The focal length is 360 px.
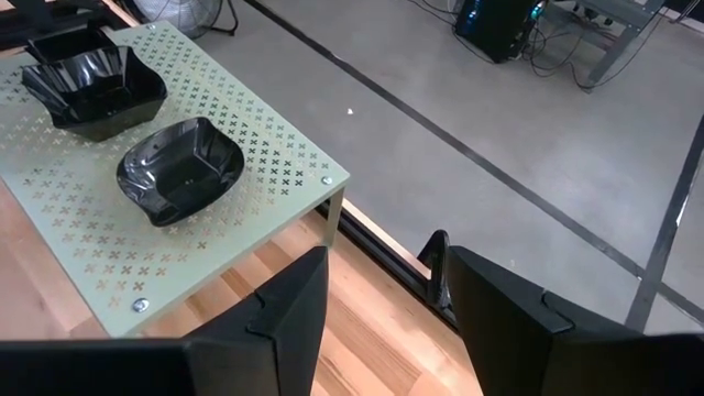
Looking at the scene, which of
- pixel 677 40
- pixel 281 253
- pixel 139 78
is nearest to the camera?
pixel 139 78

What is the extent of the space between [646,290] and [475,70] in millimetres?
1637

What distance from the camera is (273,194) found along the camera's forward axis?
0.30 metres

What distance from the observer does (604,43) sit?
8.592 ft

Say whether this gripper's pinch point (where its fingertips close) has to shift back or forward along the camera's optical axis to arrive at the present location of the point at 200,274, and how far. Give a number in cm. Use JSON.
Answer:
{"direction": "forward", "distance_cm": 14.2}

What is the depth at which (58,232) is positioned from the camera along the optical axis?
0.818 ft

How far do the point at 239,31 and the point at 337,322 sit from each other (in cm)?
231.4

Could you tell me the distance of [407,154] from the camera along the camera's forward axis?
72.27 inches

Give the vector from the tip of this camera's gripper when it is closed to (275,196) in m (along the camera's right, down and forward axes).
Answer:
(-0.082, -0.020, 0.194)

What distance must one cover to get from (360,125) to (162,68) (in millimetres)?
1565

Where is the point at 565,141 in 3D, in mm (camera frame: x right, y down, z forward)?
(1261, -350, 2171)

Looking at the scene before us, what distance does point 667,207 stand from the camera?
198.3 centimetres

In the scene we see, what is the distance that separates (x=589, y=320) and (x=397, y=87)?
2.23 m

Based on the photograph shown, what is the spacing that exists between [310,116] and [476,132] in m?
0.95

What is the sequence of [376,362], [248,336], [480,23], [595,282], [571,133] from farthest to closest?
[480,23], [571,133], [595,282], [376,362], [248,336]

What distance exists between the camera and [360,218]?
45.6 cm

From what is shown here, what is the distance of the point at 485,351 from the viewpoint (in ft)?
0.27

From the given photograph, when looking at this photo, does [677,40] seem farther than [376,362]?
Yes

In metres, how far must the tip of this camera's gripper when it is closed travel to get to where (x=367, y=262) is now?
0.33

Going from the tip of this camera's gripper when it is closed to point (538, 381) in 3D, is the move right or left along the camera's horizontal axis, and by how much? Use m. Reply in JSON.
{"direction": "right", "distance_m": 0.021}

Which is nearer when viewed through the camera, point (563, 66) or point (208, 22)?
point (208, 22)

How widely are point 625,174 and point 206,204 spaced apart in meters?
2.49

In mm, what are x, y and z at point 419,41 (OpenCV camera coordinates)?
(434, -1136, 2573)

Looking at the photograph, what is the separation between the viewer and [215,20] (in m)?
2.06

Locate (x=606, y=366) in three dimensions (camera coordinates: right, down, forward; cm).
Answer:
(3.3, 2.2, 4.7)

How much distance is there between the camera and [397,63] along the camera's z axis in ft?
7.67

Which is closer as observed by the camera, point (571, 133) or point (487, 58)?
point (571, 133)
